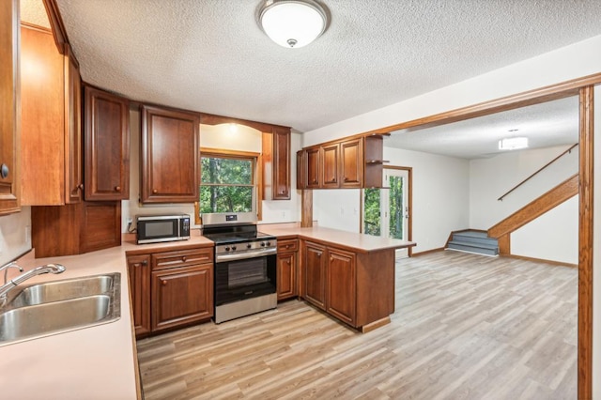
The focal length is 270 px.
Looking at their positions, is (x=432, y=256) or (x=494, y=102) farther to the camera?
(x=432, y=256)

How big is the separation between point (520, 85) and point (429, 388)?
2292 mm

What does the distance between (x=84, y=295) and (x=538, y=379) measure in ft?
10.9

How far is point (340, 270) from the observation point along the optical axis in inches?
116

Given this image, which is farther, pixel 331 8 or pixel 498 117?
pixel 498 117

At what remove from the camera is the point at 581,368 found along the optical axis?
5.46ft

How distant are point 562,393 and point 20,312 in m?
3.43

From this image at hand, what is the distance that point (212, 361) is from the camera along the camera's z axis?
232cm

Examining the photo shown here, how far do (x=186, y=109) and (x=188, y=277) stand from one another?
1.85 meters

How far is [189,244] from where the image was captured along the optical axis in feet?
9.23

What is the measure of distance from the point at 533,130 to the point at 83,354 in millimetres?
5766

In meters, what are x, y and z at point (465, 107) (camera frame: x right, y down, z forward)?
(1.36, -0.76, 2.26)

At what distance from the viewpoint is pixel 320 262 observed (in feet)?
10.6

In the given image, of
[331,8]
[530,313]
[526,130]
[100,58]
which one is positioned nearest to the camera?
[331,8]

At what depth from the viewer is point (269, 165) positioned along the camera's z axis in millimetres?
3809

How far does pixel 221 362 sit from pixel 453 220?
6.70m

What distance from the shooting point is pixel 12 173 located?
85cm

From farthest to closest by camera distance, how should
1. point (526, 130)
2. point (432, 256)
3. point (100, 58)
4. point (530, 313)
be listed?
point (432, 256) → point (526, 130) → point (530, 313) → point (100, 58)

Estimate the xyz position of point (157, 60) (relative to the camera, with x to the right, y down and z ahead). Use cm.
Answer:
(-104, -101, 199)

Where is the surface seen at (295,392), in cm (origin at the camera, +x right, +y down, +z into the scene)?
(-4, 139, 198)

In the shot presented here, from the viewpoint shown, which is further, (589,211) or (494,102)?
(494,102)

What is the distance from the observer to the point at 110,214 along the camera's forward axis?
2.77 metres

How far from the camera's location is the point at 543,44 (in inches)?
68.2
